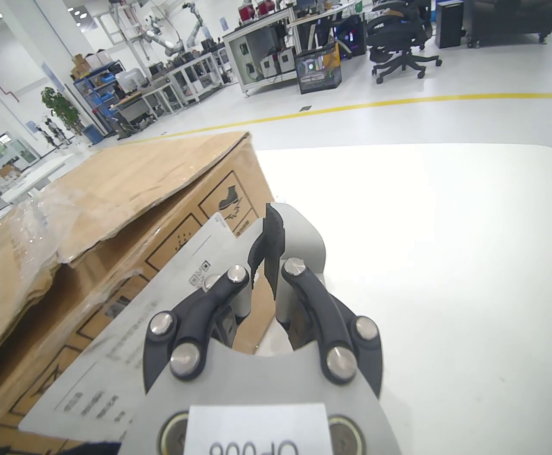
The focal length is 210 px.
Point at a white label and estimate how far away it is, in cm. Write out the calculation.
Location: (259, 430)
Endpoints: (186, 428), (329, 428)
Size in the image = 329 - 186 = 143 px
Real size ≈ 3.5 cm
Distance = focal length · real size / size in the image = 210 · 3.5 / 143 = 5.1 cm
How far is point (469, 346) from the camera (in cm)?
14.1
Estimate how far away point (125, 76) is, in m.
4.390
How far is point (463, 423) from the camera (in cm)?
11.4
